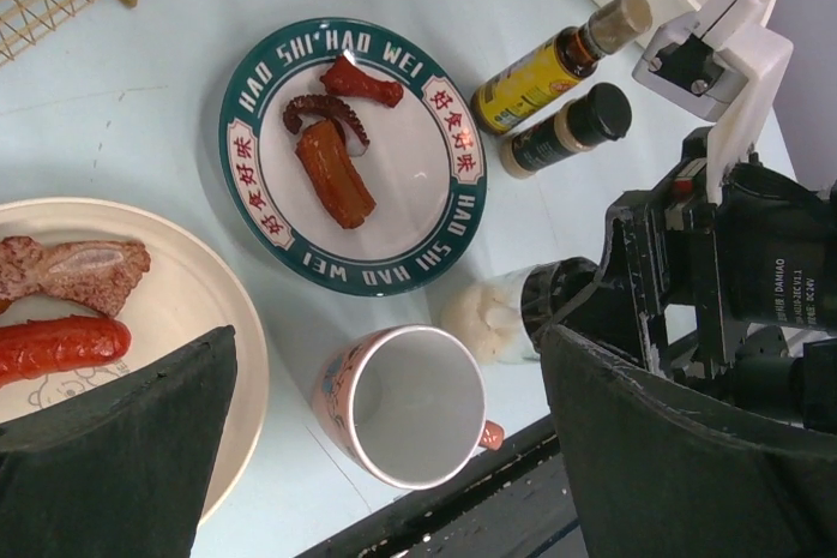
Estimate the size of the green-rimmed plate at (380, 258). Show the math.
True size ≈ 19.9 cm
Opposite edges: (259, 43), (447, 269)
Size in pixels = √((447 − 259)² + (269 − 43)²) = 294 px
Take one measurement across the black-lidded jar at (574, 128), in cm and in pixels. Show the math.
True size ≈ 10.6 cm
Opposite edges: (504, 163), (627, 102)
Size in pixels = √((627 − 504)² + (163 − 102)²) = 137 px
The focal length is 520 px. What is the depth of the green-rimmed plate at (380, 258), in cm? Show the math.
Depth = focal length × true size / size in pixels = 520 × 19.9 / 294 = 35.2 cm
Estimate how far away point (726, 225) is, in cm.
21.9
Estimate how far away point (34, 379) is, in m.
0.271
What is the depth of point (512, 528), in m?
0.393
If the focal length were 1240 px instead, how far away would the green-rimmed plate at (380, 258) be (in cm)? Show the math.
Depth = focal length × true size / size in pixels = 1240 × 19.9 / 294 = 83.9 cm
